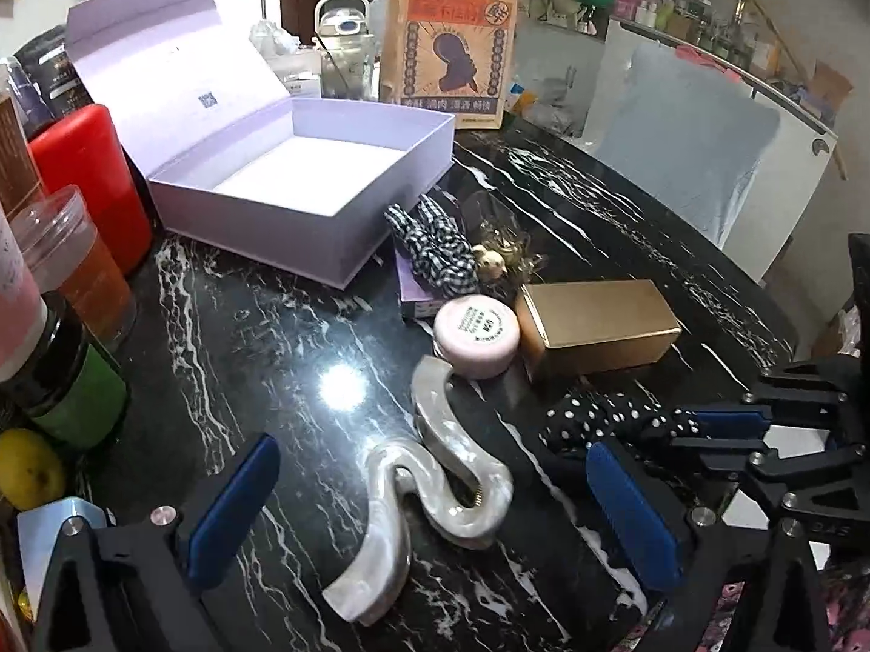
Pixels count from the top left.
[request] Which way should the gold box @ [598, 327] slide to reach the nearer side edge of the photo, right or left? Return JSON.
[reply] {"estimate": "right"}
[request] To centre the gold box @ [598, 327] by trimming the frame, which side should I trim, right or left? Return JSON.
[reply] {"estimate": "left"}
